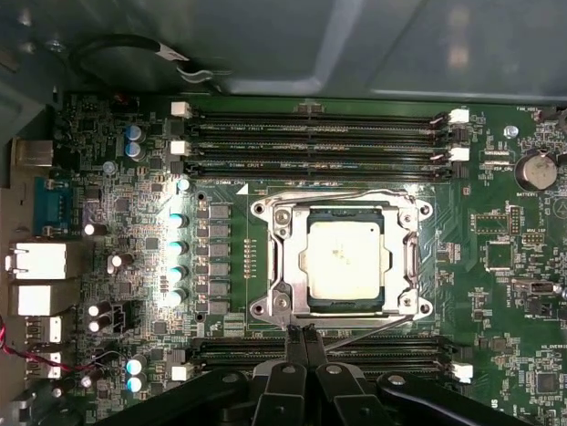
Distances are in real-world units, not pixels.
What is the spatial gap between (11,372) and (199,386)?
12.9 centimetres

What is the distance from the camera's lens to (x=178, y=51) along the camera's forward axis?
0.547 ft

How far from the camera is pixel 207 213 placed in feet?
0.66

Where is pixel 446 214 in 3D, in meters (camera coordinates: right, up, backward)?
(0.095, -0.001, -0.209)

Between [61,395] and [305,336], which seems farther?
[61,395]

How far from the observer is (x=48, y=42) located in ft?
0.48

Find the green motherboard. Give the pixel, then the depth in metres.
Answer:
[105, 177], 0.201 metres

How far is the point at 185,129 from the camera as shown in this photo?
187 mm

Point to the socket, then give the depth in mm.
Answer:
(345, 259), 197 mm

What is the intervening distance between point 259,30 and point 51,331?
0.18 metres

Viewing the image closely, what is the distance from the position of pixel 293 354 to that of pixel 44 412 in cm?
14.3

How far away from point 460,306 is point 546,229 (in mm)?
69

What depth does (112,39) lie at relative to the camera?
0.14m

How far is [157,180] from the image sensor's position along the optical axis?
0.662 ft

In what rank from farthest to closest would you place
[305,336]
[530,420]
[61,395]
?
[530,420], [61,395], [305,336]

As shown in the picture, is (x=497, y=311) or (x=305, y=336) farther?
(x=497, y=311)

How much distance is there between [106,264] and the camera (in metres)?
0.20

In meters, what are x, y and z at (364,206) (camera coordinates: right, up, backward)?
(0.045, 0.003, -0.202)

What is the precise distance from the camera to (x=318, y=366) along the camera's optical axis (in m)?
0.12
